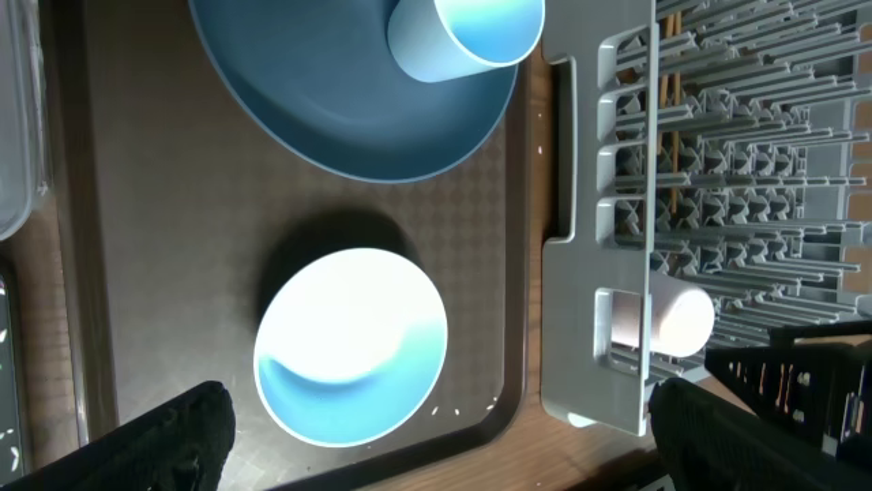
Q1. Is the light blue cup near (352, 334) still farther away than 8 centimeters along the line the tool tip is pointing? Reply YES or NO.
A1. YES

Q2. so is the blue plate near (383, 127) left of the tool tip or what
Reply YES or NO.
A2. YES

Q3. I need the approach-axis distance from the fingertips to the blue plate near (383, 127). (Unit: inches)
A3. 9.3 inches

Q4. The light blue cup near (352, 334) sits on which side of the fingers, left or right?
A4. left

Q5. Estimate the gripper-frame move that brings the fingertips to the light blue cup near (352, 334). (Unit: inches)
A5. 2.3 inches left, 4.5 inches down, 6.9 inches forward

